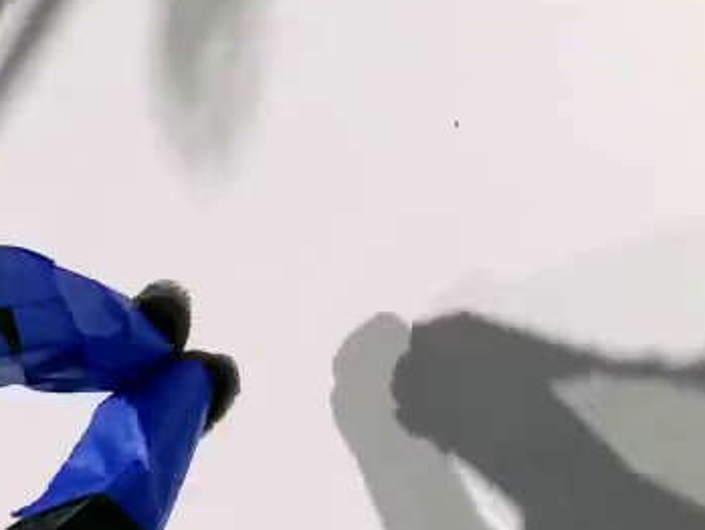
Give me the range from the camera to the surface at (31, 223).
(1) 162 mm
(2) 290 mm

(2) 290 mm

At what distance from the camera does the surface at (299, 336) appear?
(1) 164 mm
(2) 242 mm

(1) 164 mm

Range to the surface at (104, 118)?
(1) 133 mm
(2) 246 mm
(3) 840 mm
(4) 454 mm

(2) 246 mm

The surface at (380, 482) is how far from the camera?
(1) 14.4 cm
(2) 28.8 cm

(1) 14.4 cm

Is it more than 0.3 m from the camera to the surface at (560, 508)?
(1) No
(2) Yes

(1) No

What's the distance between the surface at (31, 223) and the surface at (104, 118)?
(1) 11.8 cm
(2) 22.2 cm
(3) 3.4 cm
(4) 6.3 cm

(4) 6.3 cm

